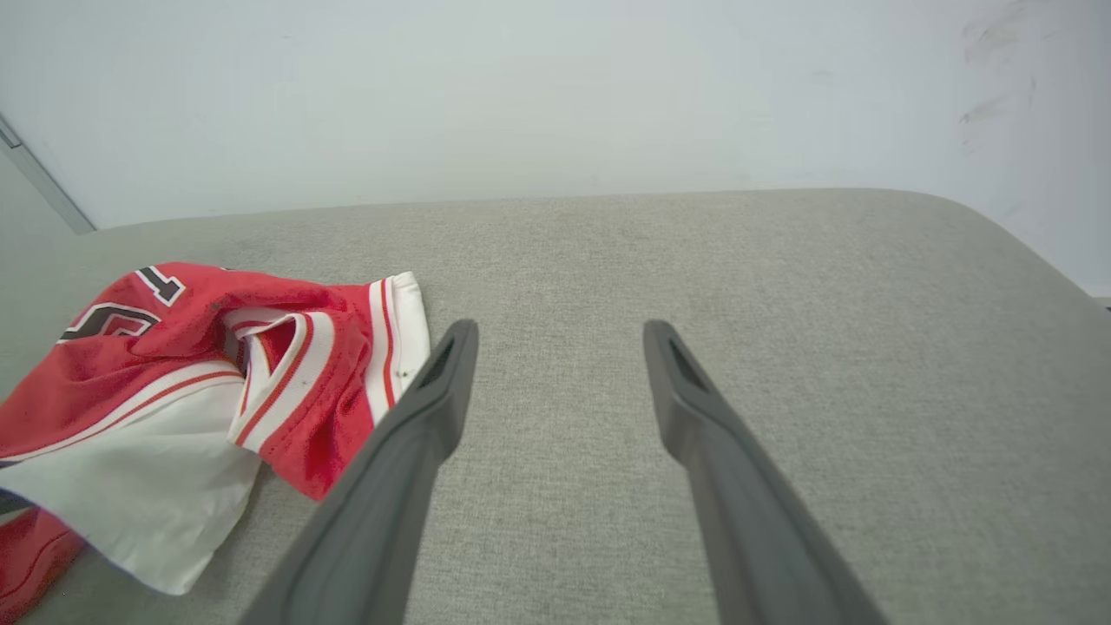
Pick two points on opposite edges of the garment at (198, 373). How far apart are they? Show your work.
Real size: about 13.9 cm
Endpoints: (182, 263), (223, 539)
Apparent size = sqrt((223 - 182)^2 + (539 - 263)^2) = 279 px
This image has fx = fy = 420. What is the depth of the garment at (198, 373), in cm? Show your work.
Depth = focal length * real size / apparent size = 420 * 13.9 / 279 = 20.9 cm
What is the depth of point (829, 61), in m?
0.47
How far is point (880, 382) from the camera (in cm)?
22.8
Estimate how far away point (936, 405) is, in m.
0.21
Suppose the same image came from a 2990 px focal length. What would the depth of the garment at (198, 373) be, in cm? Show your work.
Depth = focal length * real size / apparent size = 2990 * 13.9 / 279 = 149.0 cm
